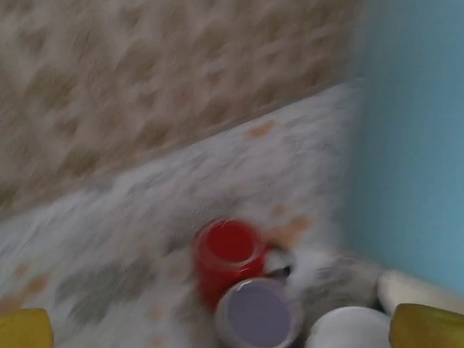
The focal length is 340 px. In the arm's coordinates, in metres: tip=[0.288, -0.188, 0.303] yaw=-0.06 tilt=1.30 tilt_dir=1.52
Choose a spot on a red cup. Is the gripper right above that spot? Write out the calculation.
Red cup: pixel (229, 250)
Spot straight below the gripper: below the image
Offset right in the image ~ 0.005 m
Offset up in the image ~ 0.186 m
Image right, in the arm's axes = (cos(yaw), sin(yaw)) = (cos(-0.06), sin(-0.06)) = (0.998, -0.060)
Image up, in the arm's axes = (-sin(yaw), cos(yaw)) = (0.060, 0.998)
Move = offset right * image right + offset up * image up = 0.005 * (0.998, -0.060) + 0.186 * (0.060, 0.998) = (0.016, 0.185) m
Target = tip + move = (0.288, -0.188) + (0.016, 0.185) = (0.304, -0.003) m
Length of the move = sqrt(0.016**2 + 0.185**2) = 0.186 m
Lined up (within 0.02 m)? 0.186 >= 0.02, so no
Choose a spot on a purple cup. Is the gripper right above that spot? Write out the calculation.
Purple cup: pixel (258, 315)
Spot straight below the gripper: below the image
Offset right in the image ~ 0.028 m
Offset up in the image ~ 0.112 m
Image right, in the arm's axes = (cos(yaw), sin(yaw)) = (cos(-0.06), sin(-0.06)) = (0.998, -0.060)
Image up, in the arm's axes = (-sin(yaw), cos(yaw)) = (0.060, 0.998)
Move = offset right * image right + offset up * image up = 0.028 * (0.998, -0.060) + 0.112 * (0.060, 0.998) = (0.035, 0.110) m
Target = tip + move = (0.288, -0.188) + (0.035, 0.110) = (0.323, -0.078) m
Length of the move = sqrt(0.035**2 + 0.110**2) = 0.115 m
Lined up (within 0.02 m)? 0.115 >= 0.02, so no
